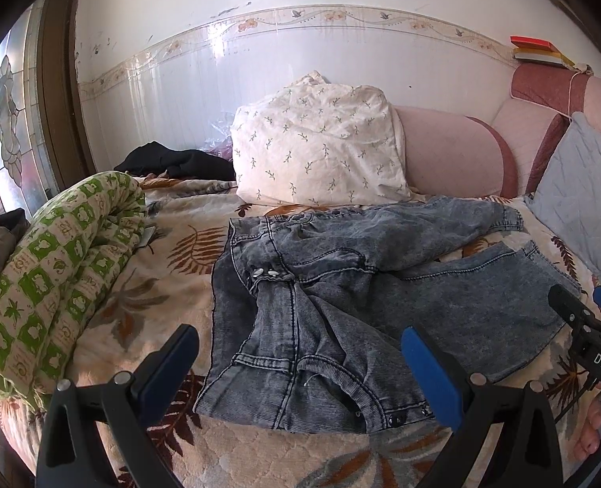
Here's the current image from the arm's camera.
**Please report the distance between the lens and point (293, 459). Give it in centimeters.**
13.8 cm.

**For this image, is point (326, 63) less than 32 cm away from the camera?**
No.

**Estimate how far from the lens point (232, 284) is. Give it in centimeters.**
30.0 cm.

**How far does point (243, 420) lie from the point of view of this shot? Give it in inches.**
5.8 in.

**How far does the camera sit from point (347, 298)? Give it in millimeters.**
248 mm.

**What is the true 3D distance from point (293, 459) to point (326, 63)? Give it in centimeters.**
92.9 cm.

